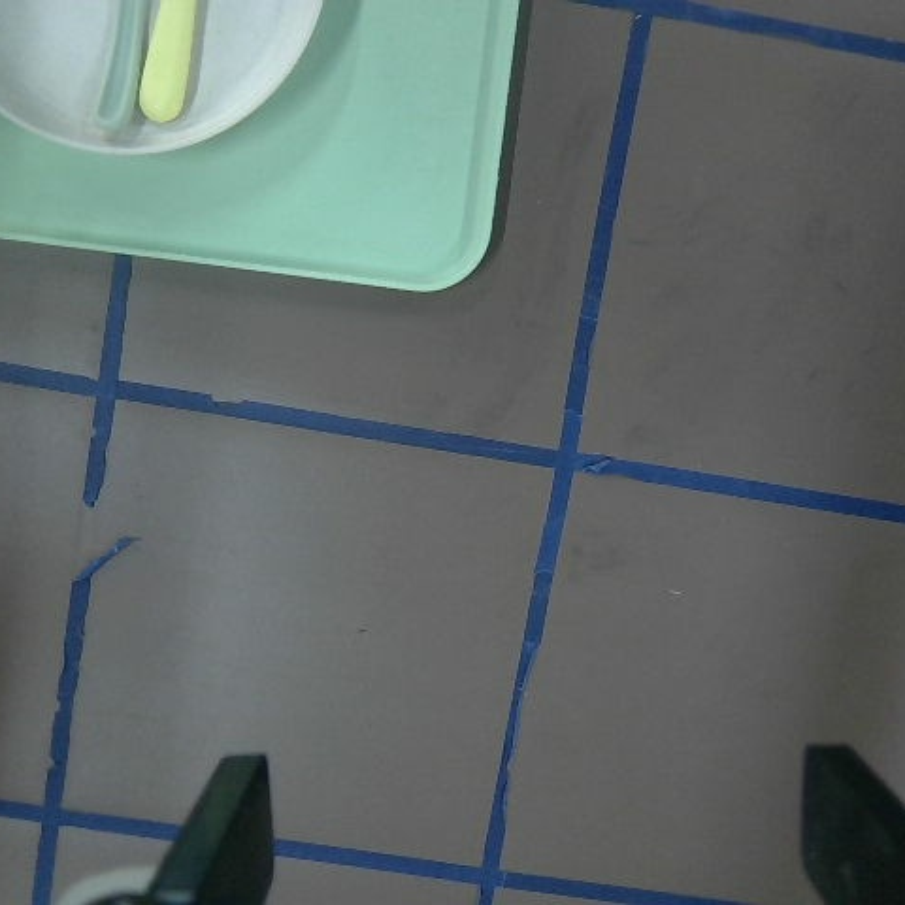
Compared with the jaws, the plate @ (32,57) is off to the left.
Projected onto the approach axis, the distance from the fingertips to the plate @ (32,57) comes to 12 in.
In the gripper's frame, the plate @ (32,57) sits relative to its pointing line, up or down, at 9 in up.
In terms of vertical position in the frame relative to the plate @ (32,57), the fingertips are further down.
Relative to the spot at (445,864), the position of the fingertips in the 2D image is higher.
